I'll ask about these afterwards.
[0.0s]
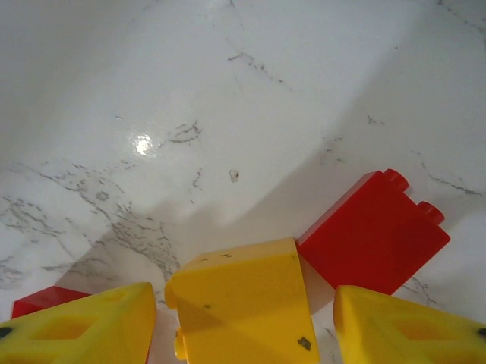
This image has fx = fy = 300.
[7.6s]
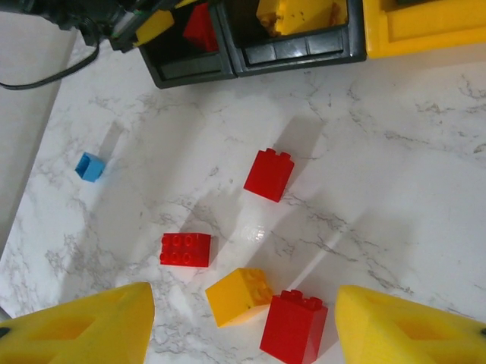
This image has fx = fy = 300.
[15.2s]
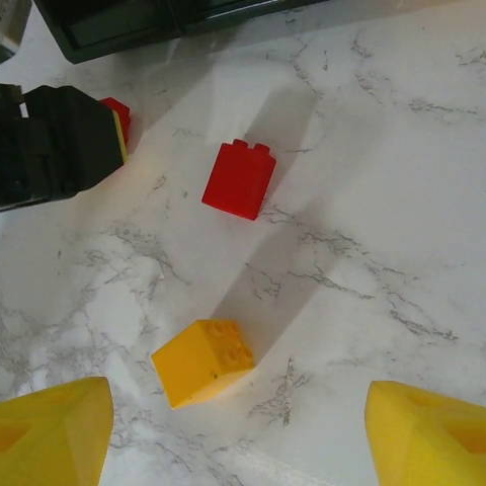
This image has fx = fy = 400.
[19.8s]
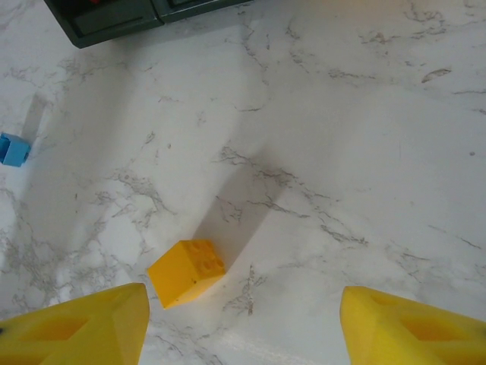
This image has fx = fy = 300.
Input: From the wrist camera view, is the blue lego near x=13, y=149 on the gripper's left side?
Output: Yes
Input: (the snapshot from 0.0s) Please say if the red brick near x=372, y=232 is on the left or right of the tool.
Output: right
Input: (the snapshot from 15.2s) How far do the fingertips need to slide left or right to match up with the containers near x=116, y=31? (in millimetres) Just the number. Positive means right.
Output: -87
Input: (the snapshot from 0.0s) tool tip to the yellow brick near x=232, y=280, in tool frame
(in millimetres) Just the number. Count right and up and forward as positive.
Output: -3, +10, -3
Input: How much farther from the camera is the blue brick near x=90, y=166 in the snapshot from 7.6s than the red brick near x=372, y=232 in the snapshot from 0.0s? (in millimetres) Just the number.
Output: 317
